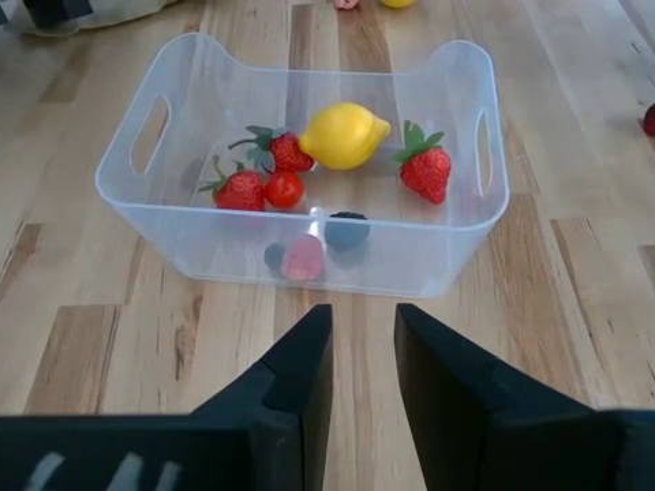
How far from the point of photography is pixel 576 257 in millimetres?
274

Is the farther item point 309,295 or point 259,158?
point 259,158

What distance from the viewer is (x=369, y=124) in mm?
279

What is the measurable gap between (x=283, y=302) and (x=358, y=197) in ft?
0.300

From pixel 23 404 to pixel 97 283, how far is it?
0.076 metres

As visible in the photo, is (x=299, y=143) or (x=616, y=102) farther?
(x=616, y=102)

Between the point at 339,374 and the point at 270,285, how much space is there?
0.068 metres

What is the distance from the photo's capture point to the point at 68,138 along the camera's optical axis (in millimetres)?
345

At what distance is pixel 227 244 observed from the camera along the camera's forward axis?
23.2cm

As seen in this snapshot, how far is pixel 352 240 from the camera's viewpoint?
0.216 meters

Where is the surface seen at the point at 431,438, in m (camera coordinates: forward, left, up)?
(0.080, -0.019, -0.035)

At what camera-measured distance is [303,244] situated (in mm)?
224

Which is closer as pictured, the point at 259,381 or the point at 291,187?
the point at 259,381

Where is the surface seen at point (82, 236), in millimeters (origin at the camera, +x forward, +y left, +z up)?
(294, 162, 6)

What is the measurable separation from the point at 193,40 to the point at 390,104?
15.0 centimetres

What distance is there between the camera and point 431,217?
0.294 m

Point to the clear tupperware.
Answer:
[307,162]

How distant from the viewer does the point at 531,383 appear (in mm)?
66
